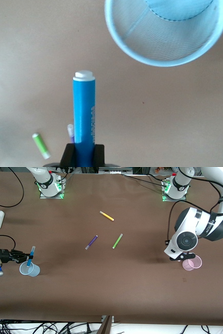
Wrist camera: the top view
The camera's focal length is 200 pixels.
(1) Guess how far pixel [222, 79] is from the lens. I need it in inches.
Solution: about 10.5 inches
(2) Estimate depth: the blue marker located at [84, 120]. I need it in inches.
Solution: about 5.1 inches
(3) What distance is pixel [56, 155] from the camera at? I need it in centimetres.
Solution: about 69.3 centimetres
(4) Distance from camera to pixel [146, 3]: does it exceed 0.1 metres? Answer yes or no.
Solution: yes
